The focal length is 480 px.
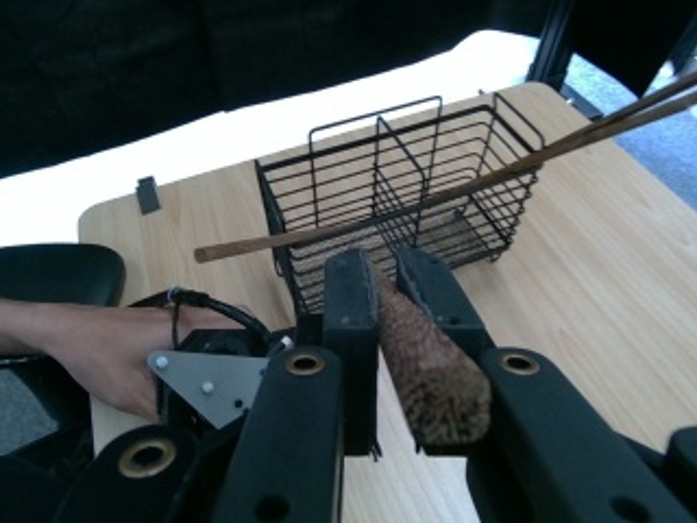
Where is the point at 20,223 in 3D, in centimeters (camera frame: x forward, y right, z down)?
(126.8, -89.7, -10.4)

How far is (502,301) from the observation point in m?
0.429

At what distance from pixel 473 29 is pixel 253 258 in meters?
1.328

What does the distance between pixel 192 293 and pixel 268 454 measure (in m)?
0.255

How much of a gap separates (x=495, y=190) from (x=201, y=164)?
107.4cm

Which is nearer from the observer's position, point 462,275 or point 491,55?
point 462,275

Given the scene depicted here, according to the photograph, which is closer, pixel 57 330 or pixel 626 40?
pixel 57 330

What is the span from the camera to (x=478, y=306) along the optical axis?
0.426 m

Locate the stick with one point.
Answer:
[430, 354]

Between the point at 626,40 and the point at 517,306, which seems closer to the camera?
the point at 517,306

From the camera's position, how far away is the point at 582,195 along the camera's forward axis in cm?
50.5

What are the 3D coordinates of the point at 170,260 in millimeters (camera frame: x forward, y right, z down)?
(463, -175, -1)

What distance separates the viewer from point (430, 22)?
1.381m

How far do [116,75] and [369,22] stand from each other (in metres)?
0.668

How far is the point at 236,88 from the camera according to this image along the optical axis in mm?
1252

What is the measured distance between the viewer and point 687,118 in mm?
1573

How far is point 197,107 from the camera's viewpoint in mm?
1249

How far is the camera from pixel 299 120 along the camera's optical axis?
1409mm
